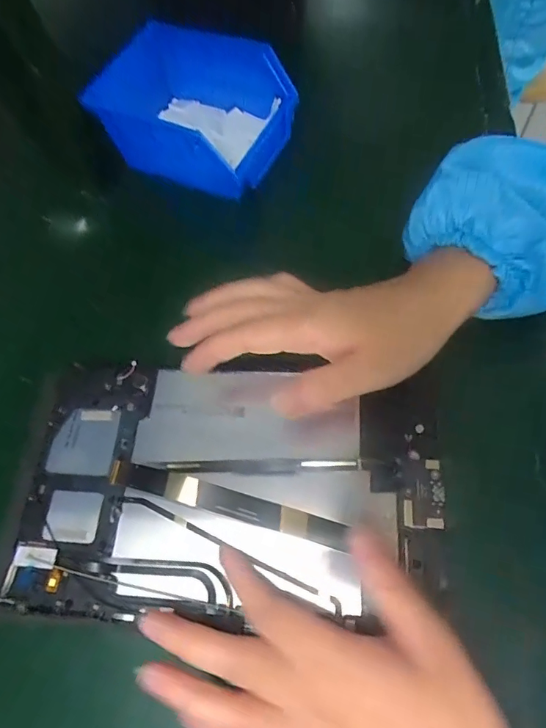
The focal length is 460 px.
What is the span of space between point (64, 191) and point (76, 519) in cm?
27.4

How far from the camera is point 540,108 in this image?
34.00 inches

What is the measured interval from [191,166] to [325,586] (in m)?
0.32

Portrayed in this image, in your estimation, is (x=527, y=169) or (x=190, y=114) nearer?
(x=527, y=169)

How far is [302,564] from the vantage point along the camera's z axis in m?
0.25

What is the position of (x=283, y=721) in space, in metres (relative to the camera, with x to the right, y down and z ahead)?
(0.005, 0.154, 0.197)

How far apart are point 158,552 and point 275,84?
0.36 meters

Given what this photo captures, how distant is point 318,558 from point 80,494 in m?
0.14

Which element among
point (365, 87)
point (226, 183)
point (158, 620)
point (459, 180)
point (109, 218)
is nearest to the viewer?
point (158, 620)

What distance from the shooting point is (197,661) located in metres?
0.21

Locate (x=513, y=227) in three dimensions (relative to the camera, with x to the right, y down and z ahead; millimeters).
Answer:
(136, -78, 260)

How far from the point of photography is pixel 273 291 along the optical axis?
0.909 ft

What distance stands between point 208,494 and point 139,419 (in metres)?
0.07

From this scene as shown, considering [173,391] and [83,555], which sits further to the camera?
[173,391]

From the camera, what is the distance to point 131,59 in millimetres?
418

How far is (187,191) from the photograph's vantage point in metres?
0.41

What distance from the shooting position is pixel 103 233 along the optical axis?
0.40m

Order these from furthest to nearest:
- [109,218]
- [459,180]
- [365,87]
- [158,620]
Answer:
1. [365,87]
2. [109,218]
3. [459,180]
4. [158,620]

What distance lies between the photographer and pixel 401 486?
257 millimetres

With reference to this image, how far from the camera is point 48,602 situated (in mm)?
250

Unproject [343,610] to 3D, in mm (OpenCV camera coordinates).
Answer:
(36, 128, 237)

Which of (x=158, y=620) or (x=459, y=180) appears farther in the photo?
(x=459, y=180)
